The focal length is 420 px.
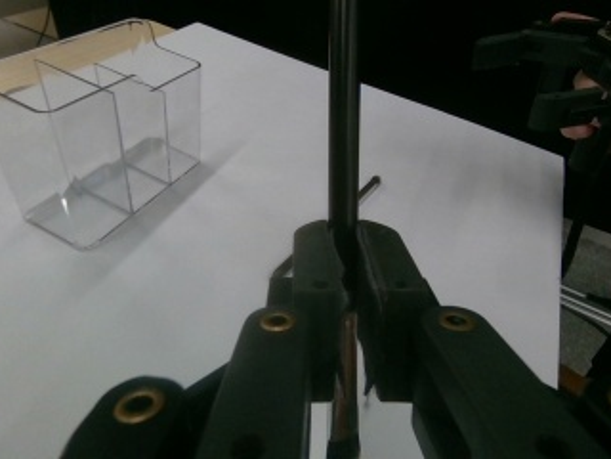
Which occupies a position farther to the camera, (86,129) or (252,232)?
(252,232)

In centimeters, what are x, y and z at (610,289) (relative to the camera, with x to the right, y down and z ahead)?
(96.6, 19.1, 130.5)

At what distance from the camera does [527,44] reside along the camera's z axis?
332 mm

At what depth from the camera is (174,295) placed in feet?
0.835

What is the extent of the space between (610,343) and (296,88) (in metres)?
0.452

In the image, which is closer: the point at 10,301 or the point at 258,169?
the point at 10,301

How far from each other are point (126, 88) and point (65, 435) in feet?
0.596

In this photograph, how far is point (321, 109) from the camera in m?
0.449

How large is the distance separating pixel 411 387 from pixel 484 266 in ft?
0.882

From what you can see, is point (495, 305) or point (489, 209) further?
point (489, 209)

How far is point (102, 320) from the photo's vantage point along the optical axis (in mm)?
234

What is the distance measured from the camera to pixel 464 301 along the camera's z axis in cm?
29.2

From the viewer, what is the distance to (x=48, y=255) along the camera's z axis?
25.8cm

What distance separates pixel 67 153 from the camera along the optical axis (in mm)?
219

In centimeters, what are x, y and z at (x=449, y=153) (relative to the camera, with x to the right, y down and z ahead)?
(15.0, -7.8, 43.0)

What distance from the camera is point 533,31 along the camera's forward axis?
1.092ft

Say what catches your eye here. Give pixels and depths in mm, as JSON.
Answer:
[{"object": "organiser", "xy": [92, 125], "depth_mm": 225}, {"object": "pen", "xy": [338, 115], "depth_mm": 86}]

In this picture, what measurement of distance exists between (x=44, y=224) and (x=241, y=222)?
12.9 cm
